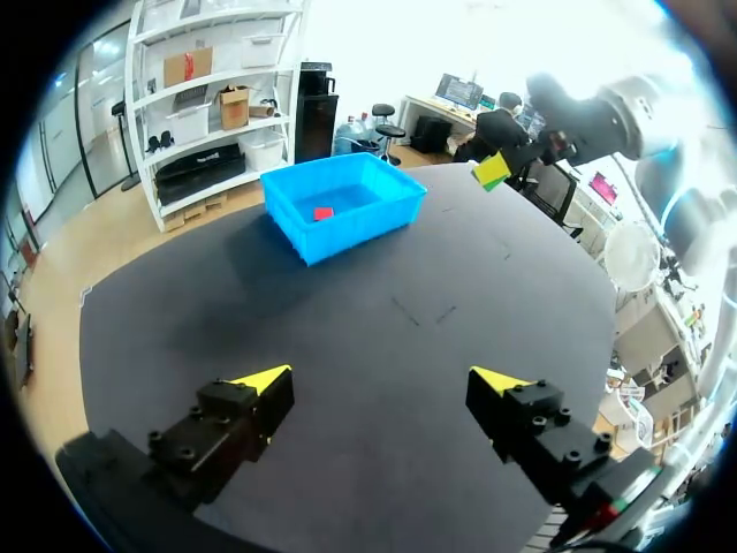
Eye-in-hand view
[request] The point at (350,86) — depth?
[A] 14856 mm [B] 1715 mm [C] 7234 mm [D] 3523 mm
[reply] [B]
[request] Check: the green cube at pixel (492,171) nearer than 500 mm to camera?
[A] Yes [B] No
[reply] [A]
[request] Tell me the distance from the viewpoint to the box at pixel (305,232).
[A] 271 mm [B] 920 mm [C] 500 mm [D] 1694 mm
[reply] [A]
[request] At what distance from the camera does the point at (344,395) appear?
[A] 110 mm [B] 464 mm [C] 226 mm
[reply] [C]
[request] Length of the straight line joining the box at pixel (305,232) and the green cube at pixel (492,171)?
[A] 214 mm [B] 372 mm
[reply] [A]
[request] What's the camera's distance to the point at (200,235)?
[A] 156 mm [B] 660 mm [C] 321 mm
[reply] [C]
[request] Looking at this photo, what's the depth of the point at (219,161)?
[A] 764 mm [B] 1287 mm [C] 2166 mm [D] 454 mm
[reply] [B]
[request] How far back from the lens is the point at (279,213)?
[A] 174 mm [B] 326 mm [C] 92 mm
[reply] [B]
